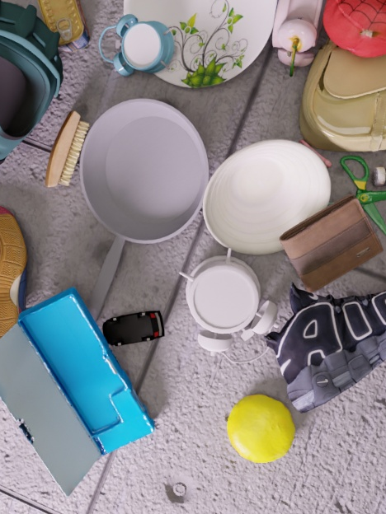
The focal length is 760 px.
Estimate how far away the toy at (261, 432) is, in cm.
105.5
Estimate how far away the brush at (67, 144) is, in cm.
110.6
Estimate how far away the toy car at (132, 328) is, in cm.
108.9
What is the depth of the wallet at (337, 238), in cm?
103.8
